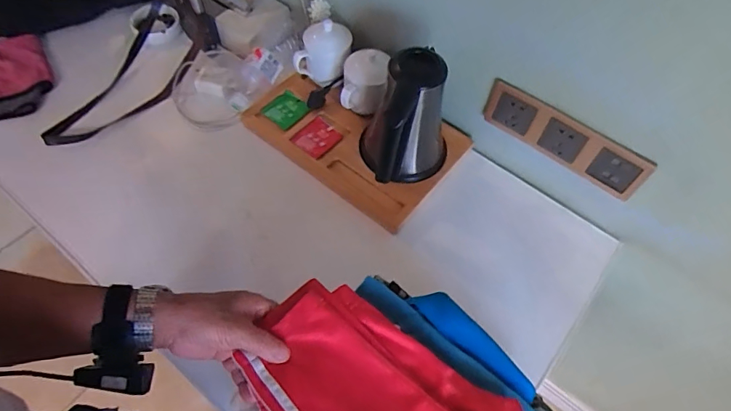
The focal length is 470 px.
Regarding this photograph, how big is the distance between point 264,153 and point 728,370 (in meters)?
0.966

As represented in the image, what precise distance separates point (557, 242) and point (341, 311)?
0.444 m

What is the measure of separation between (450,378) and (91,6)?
95.5 cm

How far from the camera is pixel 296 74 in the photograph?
888mm

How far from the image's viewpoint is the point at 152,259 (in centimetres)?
76.9

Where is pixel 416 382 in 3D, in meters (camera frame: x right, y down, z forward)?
(0.055, 0.191, 0.506)

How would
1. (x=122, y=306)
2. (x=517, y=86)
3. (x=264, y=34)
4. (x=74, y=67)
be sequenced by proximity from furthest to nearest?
(x=74, y=67)
(x=264, y=34)
(x=517, y=86)
(x=122, y=306)

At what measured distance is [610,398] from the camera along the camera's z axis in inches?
44.02

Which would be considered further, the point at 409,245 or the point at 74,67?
the point at 74,67

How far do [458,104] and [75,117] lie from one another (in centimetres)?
68.7

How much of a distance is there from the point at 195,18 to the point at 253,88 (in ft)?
0.610

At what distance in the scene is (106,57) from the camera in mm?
1009

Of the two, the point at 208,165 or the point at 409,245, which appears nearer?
the point at 409,245

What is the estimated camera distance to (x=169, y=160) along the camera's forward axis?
83.7 centimetres

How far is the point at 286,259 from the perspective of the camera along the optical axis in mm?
778

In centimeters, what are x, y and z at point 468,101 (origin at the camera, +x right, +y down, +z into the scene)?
(17.8, -18.1, 81.3)

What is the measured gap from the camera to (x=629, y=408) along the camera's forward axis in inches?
43.34

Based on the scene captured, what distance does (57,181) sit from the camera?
0.803m

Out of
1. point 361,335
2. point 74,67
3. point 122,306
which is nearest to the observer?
point 122,306

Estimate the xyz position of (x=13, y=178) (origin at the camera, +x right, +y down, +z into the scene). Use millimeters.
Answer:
(-588, -46, 784)

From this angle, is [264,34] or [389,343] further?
[264,34]

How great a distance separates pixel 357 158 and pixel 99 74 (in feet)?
2.092

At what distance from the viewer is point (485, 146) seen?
0.860m
